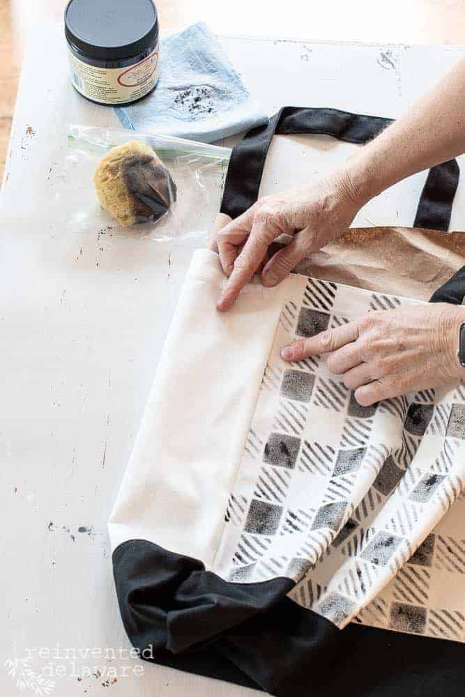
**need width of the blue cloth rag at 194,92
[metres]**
about 0.134 m

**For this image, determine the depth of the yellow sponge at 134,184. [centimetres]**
about 97.7 cm

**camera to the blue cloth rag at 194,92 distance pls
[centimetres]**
about 106.5 cm

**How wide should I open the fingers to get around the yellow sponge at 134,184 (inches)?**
about 3.1 in

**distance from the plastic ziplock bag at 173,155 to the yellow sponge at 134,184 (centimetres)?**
about 7.5 cm

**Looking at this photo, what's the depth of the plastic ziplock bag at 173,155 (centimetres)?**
about 103.4 cm

